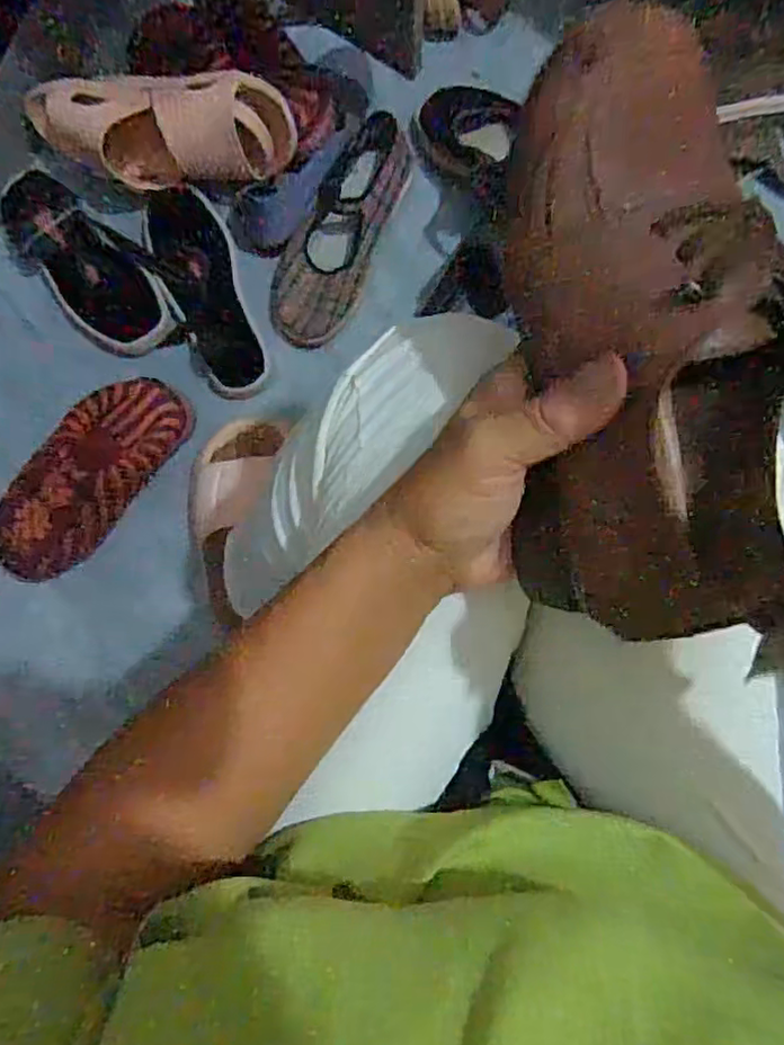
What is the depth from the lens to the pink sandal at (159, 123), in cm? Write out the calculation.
Opposite edges: (33, 130), (294, 118)
Real size across the view ≈ 26.3 cm
Size in the image = √((294 − 33)² + (130 − 118)²) = 261 px
Focal length ≈ 690 px
Distance from the camera = focal length × real size / size in the image = 690 × 26.3 / 261 = 69.5 cm
